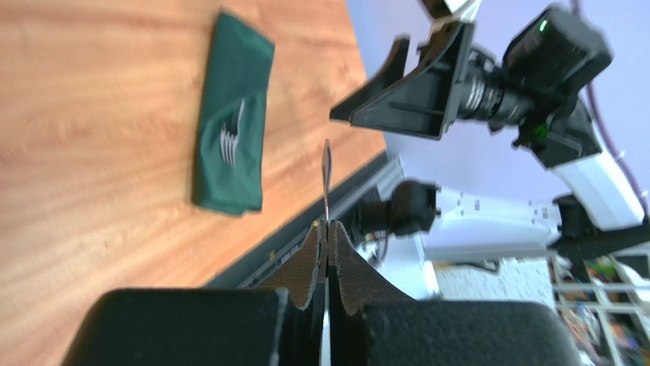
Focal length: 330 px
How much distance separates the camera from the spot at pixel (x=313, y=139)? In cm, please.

55.0 cm

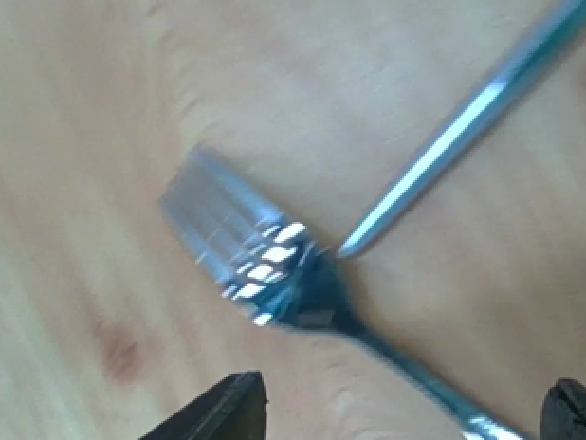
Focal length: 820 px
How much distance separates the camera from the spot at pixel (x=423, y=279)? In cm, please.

20.4 cm

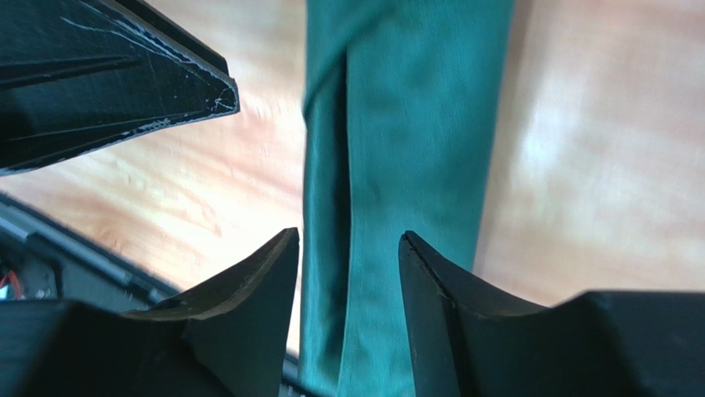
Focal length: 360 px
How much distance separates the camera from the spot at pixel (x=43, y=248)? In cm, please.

35.5 cm

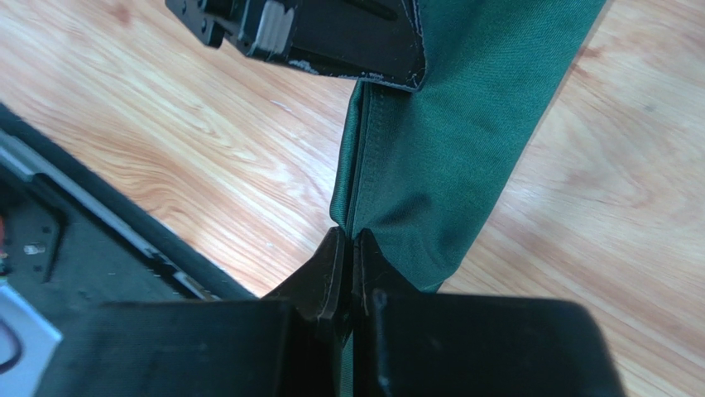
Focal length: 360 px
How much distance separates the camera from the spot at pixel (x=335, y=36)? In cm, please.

11.6 cm

